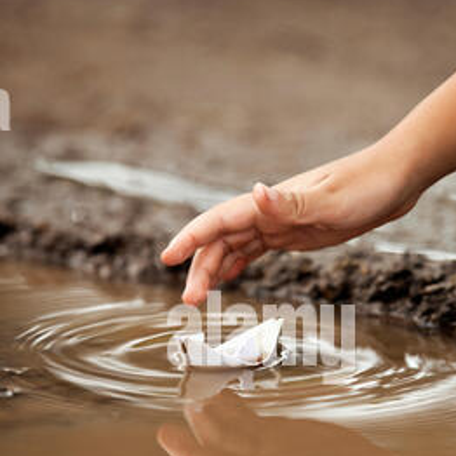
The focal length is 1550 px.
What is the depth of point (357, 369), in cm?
85.6
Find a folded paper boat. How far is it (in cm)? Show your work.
Location: (230, 350)
Endpoints: (169, 357), (277, 343)
Apparent size = sqrt((277 - 169)^2 + (357 - 343)^2) = 109 px
Actual size: about 6.0 cm
Distance from the camera = focal length * actual size / apparent size = 1550 * 6.0 / 109 = 85.3 cm
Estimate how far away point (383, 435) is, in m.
0.768
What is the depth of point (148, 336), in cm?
90.6
